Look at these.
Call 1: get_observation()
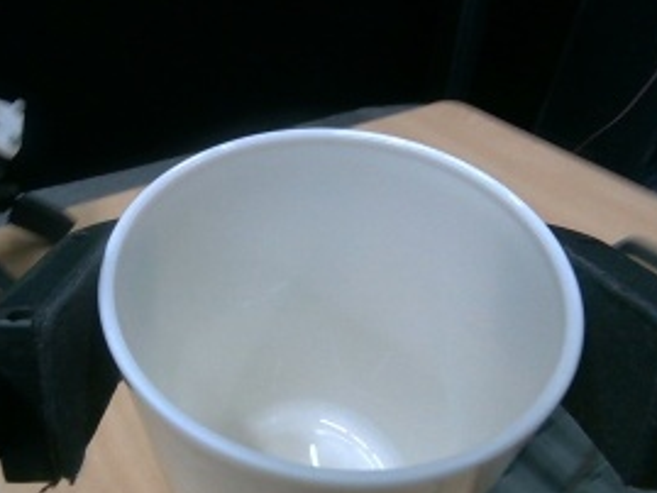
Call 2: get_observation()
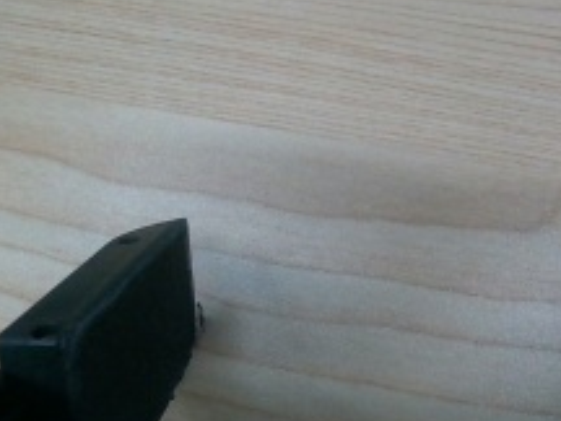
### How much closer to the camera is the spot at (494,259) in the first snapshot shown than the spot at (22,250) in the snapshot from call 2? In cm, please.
2.2 cm

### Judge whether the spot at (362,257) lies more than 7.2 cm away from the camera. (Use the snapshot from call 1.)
yes

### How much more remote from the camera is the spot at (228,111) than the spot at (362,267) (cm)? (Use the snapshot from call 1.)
112.7 cm

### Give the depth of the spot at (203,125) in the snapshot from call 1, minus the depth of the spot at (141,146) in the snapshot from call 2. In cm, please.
110.6 cm

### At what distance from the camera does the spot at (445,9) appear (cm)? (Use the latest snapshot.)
13.6 cm

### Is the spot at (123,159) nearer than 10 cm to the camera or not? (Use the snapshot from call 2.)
no

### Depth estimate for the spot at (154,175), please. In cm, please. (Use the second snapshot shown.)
12.3 cm

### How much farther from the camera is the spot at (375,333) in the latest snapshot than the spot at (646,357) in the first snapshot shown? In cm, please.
2.6 cm

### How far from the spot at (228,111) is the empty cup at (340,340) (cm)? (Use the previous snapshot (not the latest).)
119.2 cm

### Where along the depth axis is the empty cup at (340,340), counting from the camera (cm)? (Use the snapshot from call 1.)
13.8 cm

